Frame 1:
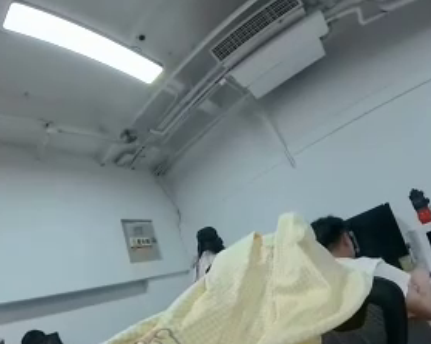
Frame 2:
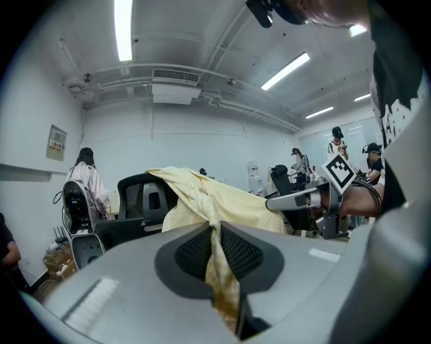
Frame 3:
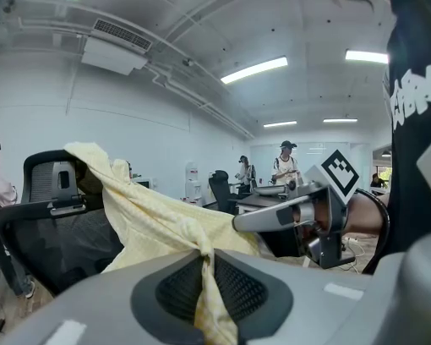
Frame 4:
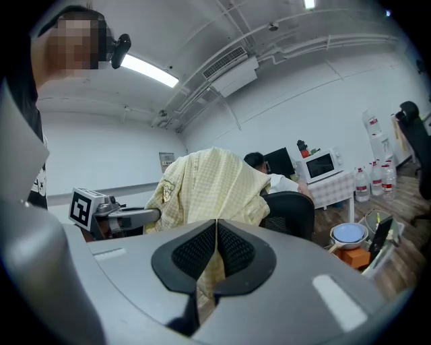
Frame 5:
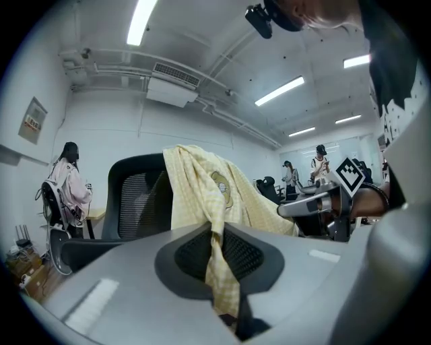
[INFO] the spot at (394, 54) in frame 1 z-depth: 2.01 meters
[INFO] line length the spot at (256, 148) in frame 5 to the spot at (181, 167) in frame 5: 4.67 meters
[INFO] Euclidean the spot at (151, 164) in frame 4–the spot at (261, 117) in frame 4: 2.66 meters
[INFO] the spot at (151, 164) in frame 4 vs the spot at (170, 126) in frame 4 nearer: the spot at (151, 164) in frame 4
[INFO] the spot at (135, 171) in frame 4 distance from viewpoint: 1.81 meters
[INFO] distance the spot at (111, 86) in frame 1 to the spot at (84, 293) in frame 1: 2.14 meters
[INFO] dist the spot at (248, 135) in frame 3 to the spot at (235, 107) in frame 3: 1.45 meters
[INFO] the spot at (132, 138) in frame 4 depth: 1.89 meters
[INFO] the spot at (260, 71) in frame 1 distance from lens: 2.36 meters
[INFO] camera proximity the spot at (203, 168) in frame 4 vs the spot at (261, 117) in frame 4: the spot at (203, 168) in frame 4
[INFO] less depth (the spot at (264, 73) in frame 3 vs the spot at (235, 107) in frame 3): the spot at (264, 73) in frame 3
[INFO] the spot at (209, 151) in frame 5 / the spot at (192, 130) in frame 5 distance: 0.71 meters
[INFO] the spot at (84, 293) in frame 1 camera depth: 1.92 meters
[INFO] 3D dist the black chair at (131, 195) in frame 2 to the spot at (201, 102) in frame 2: 3.02 meters
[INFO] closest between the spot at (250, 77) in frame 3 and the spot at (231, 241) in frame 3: the spot at (231, 241) in frame 3
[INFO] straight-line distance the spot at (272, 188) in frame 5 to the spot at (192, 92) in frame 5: 2.46 meters
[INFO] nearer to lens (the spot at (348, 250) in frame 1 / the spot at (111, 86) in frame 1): the spot at (348, 250) in frame 1
